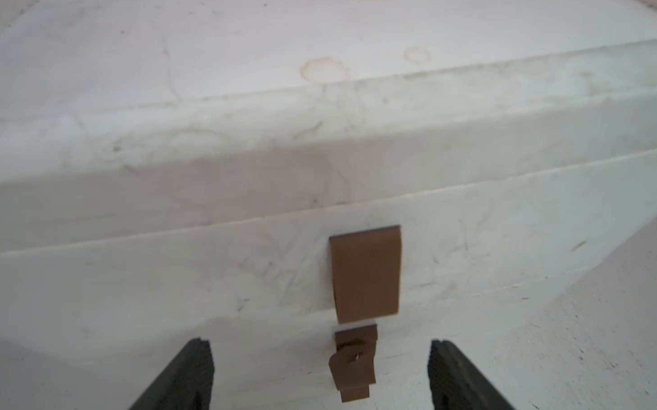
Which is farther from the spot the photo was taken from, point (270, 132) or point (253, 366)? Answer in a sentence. That's point (253, 366).
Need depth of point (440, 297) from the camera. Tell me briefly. Maybe 13.8 cm.
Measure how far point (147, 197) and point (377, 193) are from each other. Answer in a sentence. It's about 5.3 cm.
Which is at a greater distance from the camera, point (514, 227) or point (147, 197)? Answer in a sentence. Point (514, 227) sits farther back.
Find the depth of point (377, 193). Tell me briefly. Maybe 7.5 cm.
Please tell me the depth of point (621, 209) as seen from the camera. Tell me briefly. Somewhere near 10.3 cm.
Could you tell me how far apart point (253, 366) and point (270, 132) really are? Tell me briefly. Roughly 13.7 cm in a straight line.
